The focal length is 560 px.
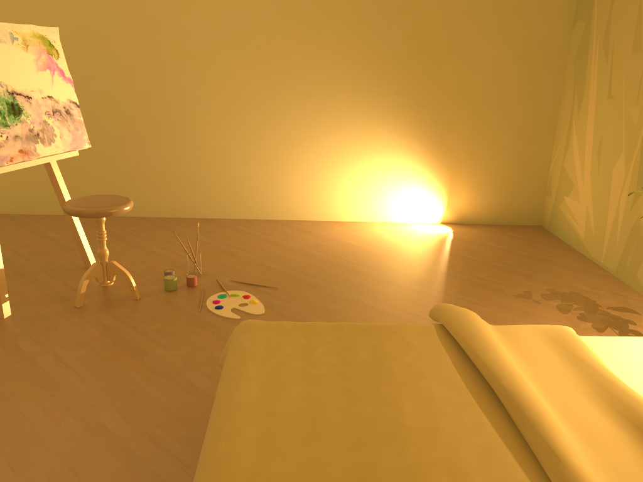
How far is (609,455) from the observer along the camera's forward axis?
133cm

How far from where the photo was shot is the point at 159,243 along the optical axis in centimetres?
406

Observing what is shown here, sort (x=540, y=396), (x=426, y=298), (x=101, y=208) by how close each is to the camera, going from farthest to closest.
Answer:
1. (x=426, y=298)
2. (x=101, y=208)
3. (x=540, y=396)

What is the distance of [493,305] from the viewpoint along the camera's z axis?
3.20 m

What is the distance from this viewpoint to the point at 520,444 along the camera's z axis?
1.36 metres

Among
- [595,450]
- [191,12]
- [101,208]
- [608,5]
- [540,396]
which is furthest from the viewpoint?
[191,12]

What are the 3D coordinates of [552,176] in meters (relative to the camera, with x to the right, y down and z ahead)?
(1.93, -0.54, 4.65)

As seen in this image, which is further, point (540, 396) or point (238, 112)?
point (238, 112)

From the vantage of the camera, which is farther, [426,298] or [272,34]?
[272,34]

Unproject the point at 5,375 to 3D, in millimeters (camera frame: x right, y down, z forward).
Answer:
(-1323, 565, 2334)

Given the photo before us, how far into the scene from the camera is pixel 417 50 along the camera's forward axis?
4.37 meters

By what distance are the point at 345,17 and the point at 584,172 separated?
84.6 inches

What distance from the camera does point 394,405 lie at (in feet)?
4.90

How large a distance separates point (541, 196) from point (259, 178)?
2.41m

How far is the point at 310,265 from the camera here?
371cm

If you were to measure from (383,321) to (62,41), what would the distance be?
3296mm

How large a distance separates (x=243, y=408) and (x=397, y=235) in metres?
3.12

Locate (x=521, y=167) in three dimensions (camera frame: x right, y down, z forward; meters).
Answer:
(1.69, -0.62, 4.70)

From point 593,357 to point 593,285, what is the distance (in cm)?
204

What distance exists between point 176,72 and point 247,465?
3.73m

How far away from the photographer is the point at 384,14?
169 inches

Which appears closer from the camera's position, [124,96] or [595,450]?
[595,450]

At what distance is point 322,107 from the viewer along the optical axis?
448 centimetres
